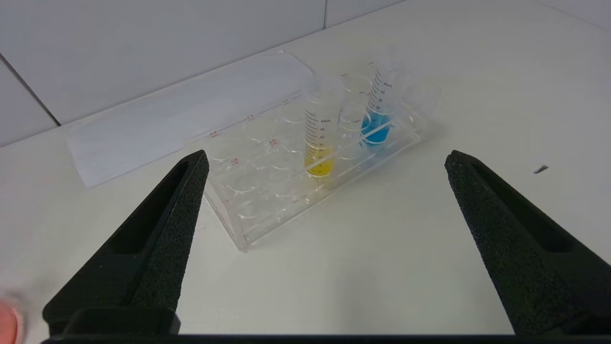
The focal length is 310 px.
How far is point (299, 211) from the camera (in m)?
0.304
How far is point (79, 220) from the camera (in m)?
0.290
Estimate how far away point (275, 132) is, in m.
0.365
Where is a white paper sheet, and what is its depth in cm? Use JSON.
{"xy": [143, 129], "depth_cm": 35.9}
